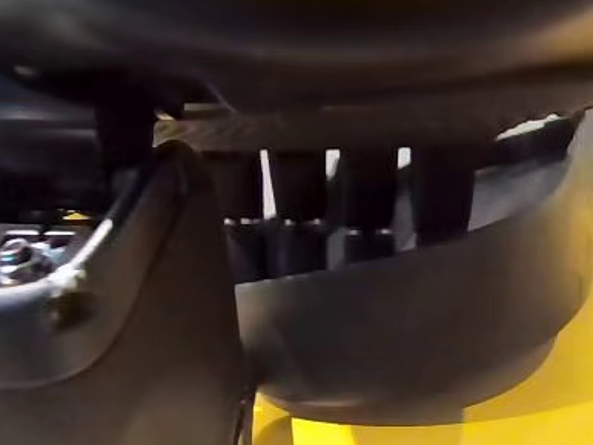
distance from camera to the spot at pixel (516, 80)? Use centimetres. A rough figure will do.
6 cm, roughly.
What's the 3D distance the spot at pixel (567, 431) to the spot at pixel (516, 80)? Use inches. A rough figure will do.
Somewhere around 3 in.
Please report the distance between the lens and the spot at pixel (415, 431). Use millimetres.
That's 106 mm.
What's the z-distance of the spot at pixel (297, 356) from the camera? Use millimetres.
It's roughly 99 mm from the lens.
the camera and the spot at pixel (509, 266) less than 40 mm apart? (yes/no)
No
